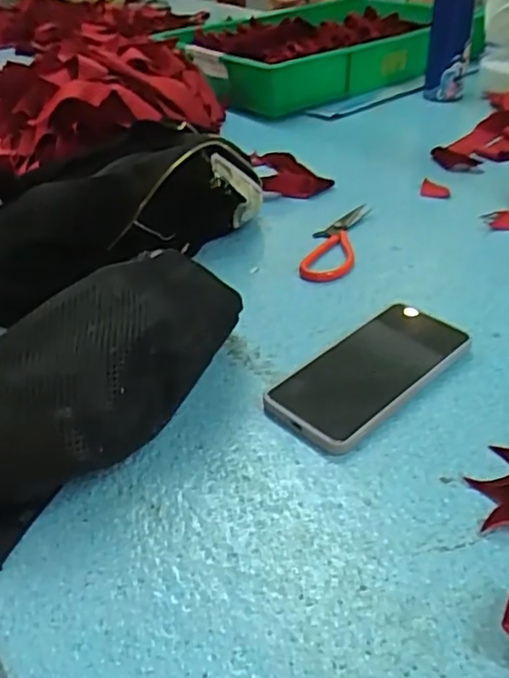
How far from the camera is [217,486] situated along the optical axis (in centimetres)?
40.4

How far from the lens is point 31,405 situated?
374mm

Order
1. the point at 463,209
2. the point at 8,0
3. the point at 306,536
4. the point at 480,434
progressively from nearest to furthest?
the point at 306,536
the point at 480,434
the point at 463,209
the point at 8,0

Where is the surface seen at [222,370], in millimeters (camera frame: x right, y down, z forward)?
(-25, 25, 493)

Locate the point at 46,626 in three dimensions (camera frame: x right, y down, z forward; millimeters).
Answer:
(-111, 153, 334)

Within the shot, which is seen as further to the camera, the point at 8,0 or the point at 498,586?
the point at 8,0

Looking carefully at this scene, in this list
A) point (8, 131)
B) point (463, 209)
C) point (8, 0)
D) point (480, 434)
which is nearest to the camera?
point (480, 434)

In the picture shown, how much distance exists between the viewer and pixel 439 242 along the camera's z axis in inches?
25.12

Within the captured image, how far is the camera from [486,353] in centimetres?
49.3

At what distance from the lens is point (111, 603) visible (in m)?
0.34

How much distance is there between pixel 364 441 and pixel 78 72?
580 mm

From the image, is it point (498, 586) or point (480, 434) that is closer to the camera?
point (498, 586)

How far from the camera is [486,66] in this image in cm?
103.3

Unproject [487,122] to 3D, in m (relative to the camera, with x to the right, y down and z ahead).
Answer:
(0.314, -0.292, 0.850)

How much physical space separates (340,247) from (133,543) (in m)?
0.37

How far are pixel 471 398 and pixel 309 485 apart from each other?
0.14 meters

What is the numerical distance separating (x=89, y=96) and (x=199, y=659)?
0.66 metres

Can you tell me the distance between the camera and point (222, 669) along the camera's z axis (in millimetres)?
311

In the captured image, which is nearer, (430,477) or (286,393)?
(430,477)

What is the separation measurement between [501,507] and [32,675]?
271 millimetres

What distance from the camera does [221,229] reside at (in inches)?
25.68

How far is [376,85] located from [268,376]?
73.7 centimetres

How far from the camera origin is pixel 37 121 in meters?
0.76
